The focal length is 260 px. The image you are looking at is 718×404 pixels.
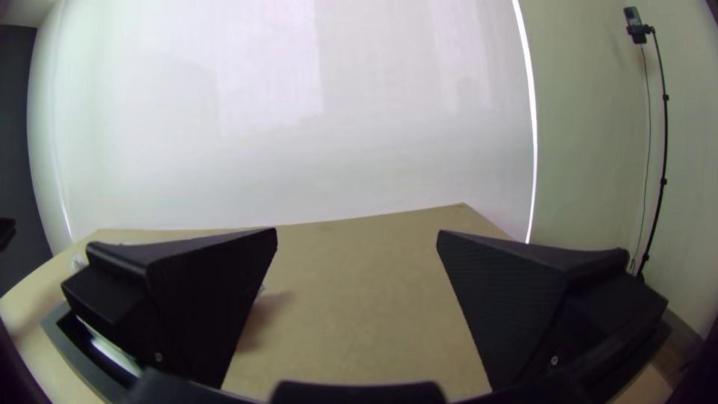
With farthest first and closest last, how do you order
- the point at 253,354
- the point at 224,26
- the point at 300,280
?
the point at 224,26 > the point at 300,280 > the point at 253,354

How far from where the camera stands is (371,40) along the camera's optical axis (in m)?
0.534

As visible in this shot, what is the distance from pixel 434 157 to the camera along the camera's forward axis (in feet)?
1.940

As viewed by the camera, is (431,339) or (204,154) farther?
(204,154)

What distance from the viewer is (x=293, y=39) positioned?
1.719 ft

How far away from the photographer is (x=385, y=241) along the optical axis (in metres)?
0.441

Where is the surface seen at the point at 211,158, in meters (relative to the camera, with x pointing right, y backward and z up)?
(-0.361, -0.561, 0.029)

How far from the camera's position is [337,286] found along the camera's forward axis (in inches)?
12.75

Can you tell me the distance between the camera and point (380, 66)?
54.7 cm

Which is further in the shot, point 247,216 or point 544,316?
point 247,216

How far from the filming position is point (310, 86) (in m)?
0.547

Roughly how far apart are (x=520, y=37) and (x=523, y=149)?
320 millimetres

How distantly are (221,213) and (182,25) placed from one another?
0.526 meters

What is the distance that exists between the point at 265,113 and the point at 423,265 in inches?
18.01

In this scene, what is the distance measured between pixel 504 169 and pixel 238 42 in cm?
75.0

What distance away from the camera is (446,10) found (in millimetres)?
525

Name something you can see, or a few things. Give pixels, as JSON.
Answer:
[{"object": "phone", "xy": [634, 23]}]

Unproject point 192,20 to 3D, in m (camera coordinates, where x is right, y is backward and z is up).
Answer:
(-0.439, -0.492, 0.400)
